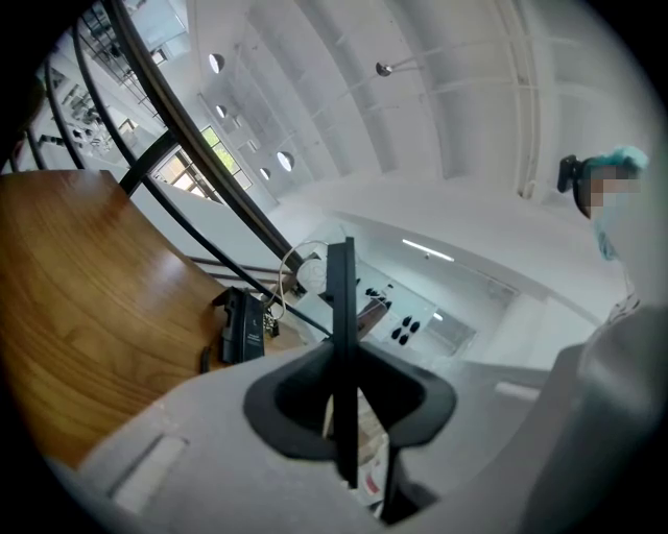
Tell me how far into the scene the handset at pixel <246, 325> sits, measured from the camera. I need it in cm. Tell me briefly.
The range from the camera to the handset at pixel <246, 325> is 37.0cm.

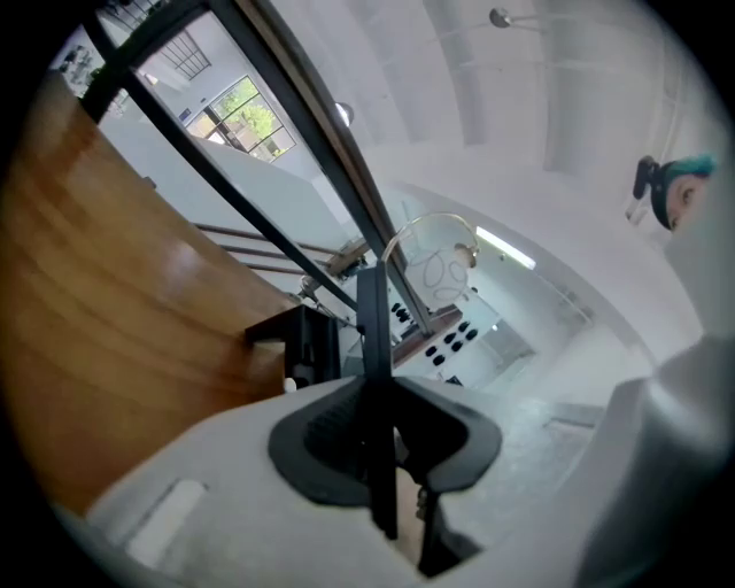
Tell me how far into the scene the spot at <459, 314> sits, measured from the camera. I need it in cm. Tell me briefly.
The range from the camera to the spot at <459, 314> is 131.9cm.

